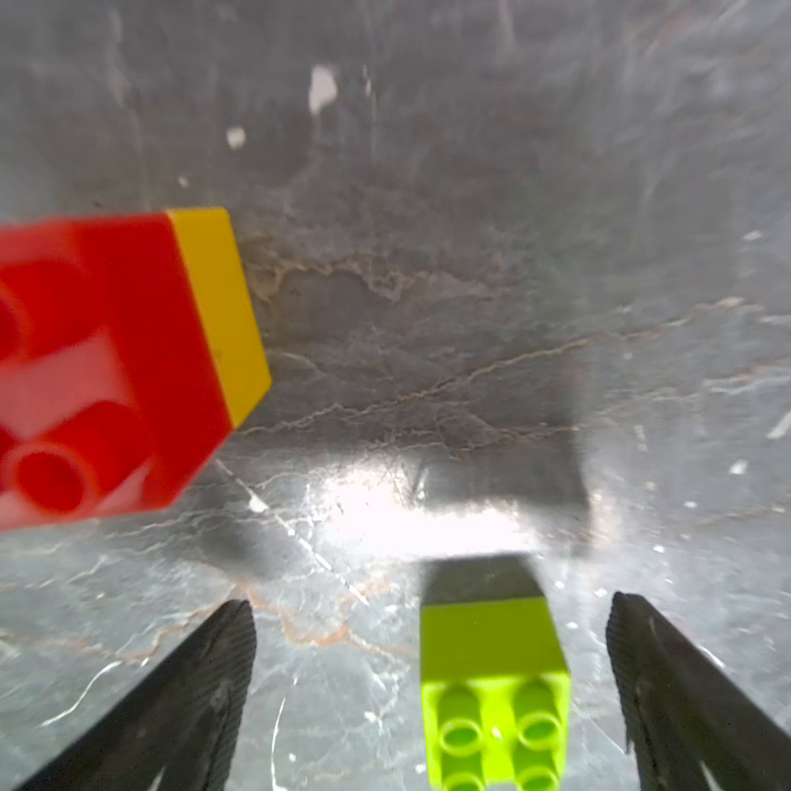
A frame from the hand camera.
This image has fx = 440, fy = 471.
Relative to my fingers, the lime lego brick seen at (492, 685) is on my right.
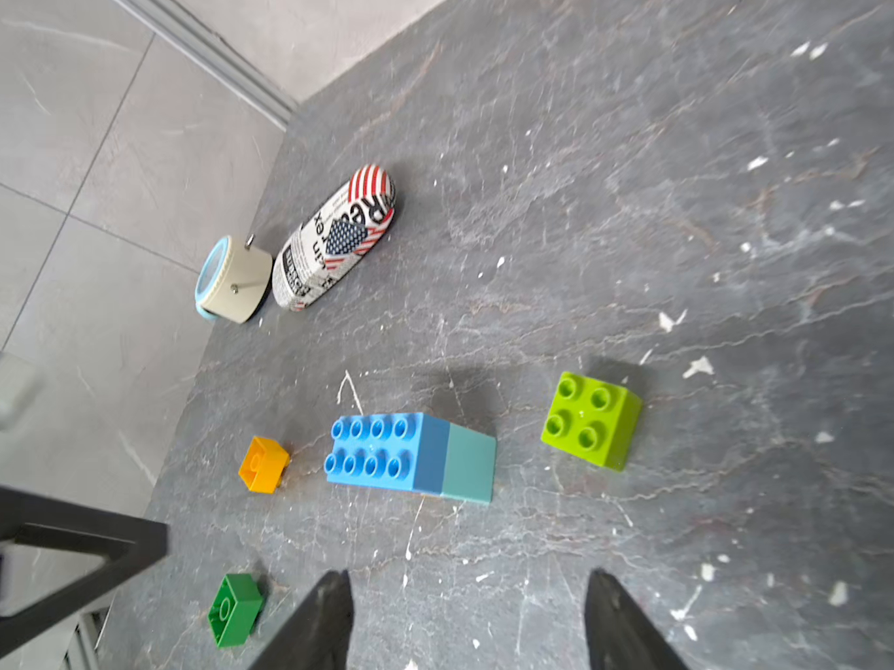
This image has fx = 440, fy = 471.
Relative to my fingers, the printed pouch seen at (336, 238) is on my left.
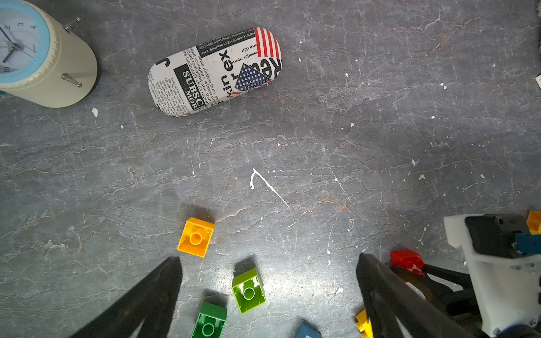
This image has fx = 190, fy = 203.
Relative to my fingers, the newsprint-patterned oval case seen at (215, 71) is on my left.
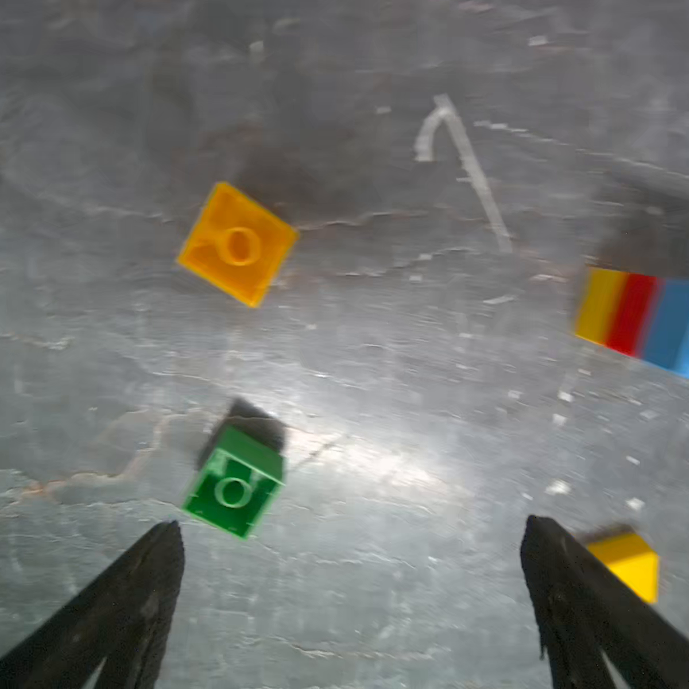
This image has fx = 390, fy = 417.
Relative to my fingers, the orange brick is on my left.
